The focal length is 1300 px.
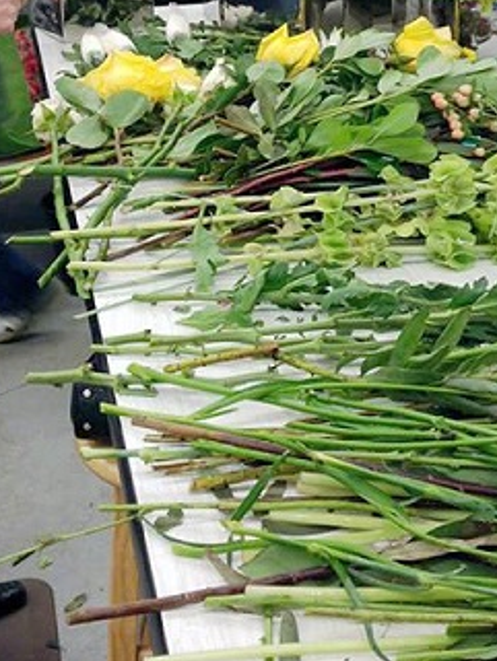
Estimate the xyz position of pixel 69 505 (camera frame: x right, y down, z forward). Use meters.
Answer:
(-0.36, 0.35, 2.69)

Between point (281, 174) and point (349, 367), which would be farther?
point (281, 174)

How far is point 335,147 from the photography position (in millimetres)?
1479

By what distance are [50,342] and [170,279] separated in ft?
6.68

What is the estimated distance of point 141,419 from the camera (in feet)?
3.47

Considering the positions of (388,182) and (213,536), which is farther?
(388,182)

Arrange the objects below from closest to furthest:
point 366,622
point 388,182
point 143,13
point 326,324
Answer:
point 366,622
point 326,324
point 388,182
point 143,13

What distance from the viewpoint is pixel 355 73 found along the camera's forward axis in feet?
5.36

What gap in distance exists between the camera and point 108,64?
1.61m

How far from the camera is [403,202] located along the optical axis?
56.9 inches

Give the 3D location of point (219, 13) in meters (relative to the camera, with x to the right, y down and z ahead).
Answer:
(-0.05, -0.53, 2.15)

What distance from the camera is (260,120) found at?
1528 millimetres

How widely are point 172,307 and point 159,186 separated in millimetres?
321

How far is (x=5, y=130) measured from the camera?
3035mm

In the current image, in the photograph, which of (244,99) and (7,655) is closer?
(244,99)

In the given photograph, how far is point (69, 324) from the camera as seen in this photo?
11.4ft

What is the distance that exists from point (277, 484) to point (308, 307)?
288 millimetres

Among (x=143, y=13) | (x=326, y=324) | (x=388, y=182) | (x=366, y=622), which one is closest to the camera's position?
(x=366, y=622)

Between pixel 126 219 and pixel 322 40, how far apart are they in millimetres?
480

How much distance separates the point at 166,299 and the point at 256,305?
101 millimetres

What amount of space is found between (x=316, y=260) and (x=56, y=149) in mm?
405

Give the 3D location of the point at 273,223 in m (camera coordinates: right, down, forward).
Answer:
(0.03, -0.12, 1.43)

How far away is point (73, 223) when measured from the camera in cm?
158
